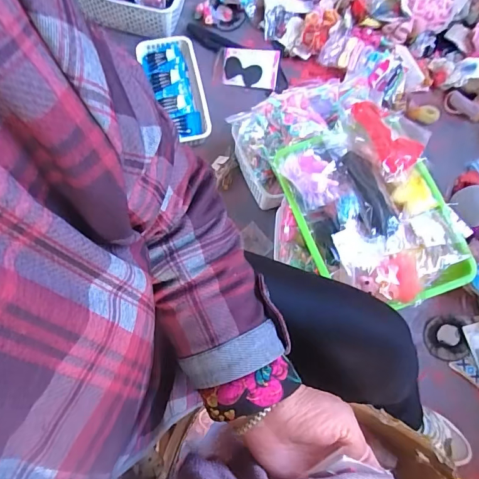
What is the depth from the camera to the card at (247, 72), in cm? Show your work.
Edges: (221, 69), (278, 69)
Physical size across the line of sight ≈ 13.7 cm
Size in the image = 278 - 221 = 57 px
Focal length ≈ 390 px
Depth = focal length * physical size / size in the image = 390 * 13.7 / 57 = 93.7 cm
